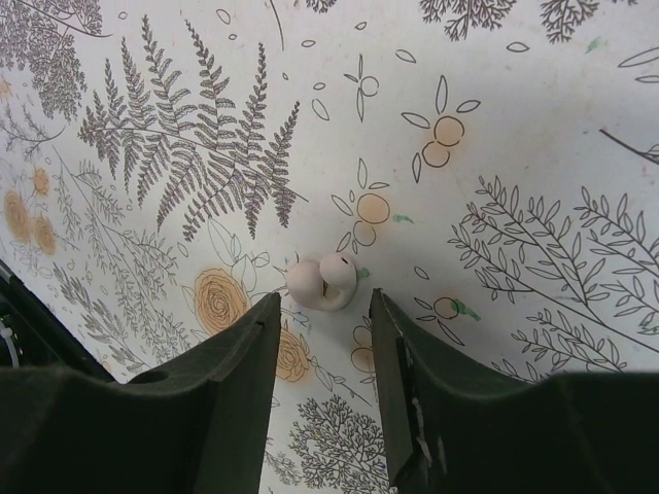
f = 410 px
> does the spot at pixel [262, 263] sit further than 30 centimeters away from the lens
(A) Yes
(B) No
(B)
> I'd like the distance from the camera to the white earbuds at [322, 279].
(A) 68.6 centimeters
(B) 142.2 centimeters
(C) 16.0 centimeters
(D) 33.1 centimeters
(C)
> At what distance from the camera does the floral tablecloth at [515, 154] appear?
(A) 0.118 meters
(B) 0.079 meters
(A)
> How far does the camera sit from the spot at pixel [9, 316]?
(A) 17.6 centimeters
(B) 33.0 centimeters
(B)
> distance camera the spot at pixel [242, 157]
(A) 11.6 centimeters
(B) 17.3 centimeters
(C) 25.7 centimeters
(B)
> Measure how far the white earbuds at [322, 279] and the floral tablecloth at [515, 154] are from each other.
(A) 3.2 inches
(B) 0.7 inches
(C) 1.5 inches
(A)
